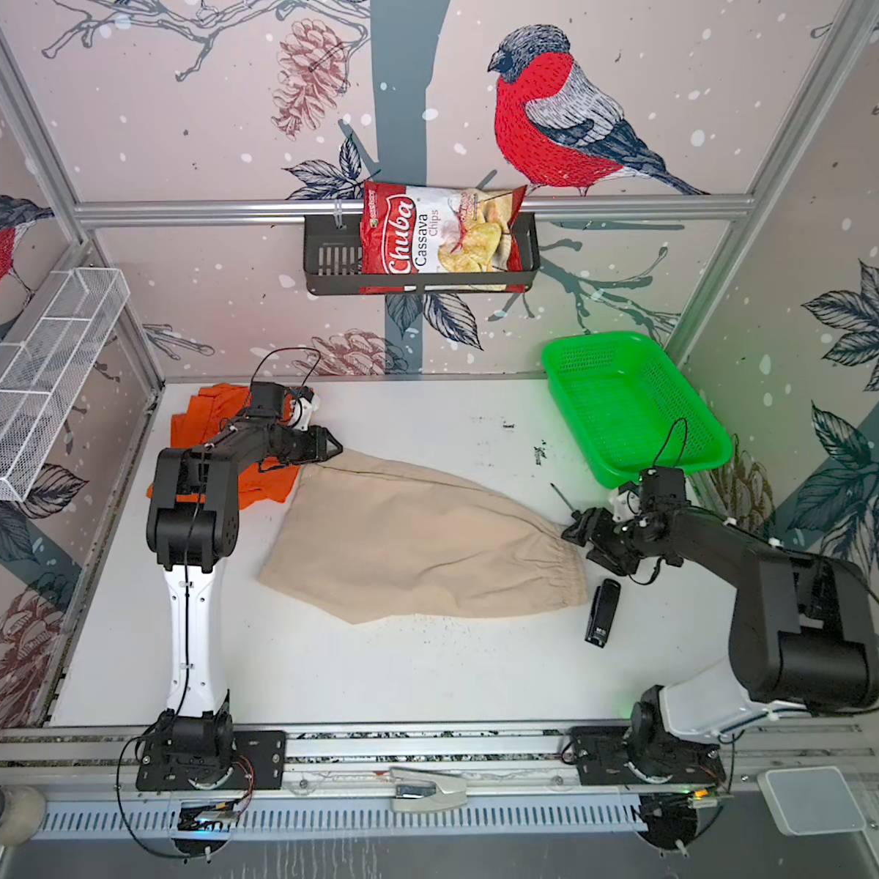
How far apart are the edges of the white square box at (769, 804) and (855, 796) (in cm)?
12.0
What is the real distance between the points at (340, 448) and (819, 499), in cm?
79.7
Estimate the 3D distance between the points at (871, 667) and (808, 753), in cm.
45.5
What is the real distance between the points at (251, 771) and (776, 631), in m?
0.660
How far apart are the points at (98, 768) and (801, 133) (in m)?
1.425
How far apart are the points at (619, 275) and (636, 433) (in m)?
0.329
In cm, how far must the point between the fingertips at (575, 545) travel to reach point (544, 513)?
7.9
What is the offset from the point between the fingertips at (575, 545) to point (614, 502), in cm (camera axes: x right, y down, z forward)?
5.4, -8.2, -3.7
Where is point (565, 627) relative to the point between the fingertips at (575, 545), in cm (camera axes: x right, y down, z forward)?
-4.6, 11.4, -8.4
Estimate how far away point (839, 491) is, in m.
0.786
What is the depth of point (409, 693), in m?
0.811
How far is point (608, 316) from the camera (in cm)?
116.5
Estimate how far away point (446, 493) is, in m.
1.011
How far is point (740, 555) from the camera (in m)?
0.506
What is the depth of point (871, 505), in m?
0.736
